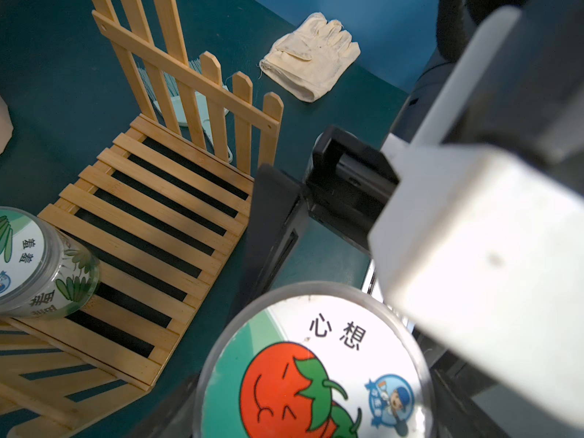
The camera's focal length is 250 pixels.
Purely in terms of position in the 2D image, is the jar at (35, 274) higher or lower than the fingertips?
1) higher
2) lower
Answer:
1) higher
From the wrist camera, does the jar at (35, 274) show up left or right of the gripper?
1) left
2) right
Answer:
1) left
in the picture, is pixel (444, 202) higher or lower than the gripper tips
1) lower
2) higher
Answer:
2) higher
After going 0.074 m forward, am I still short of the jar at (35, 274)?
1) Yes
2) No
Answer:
1) Yes
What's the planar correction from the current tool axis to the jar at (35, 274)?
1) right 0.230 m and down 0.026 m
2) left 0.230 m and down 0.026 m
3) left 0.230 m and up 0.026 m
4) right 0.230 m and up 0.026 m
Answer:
2) left 0.230 m and down 0.026 m
